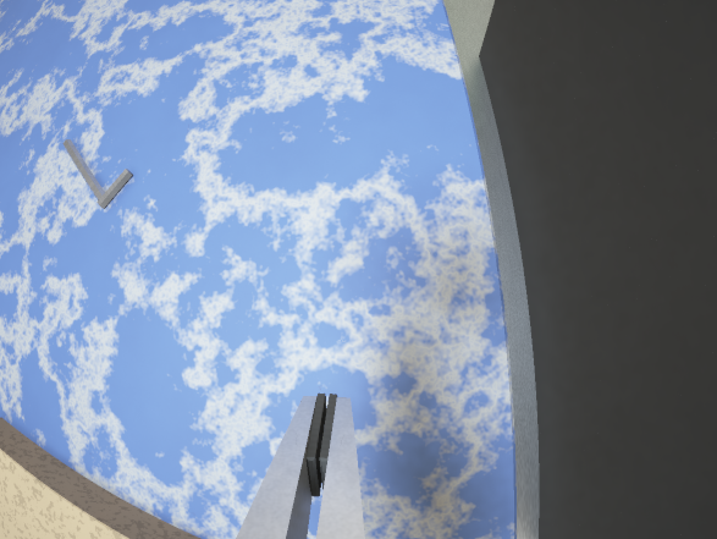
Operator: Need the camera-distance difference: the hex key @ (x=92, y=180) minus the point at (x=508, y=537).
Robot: 0.045 m
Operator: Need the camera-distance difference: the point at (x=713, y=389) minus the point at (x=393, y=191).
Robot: 0.079 m
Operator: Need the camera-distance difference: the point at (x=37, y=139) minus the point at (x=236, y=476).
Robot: 0.048 m
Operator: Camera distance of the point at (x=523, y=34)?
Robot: 0.671 m
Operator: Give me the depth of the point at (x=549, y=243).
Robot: 0.728 m
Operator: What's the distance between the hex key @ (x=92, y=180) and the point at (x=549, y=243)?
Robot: 0.742 m
